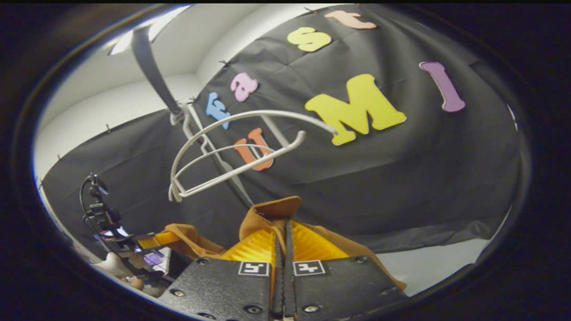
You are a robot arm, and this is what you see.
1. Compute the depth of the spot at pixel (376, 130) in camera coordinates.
58.3 cm.
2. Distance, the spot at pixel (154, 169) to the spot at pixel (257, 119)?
100.0 cm.
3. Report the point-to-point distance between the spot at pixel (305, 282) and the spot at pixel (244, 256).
5.0 cm.
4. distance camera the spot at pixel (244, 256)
8.1 cm.
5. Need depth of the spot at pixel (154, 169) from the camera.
97.3 cm.
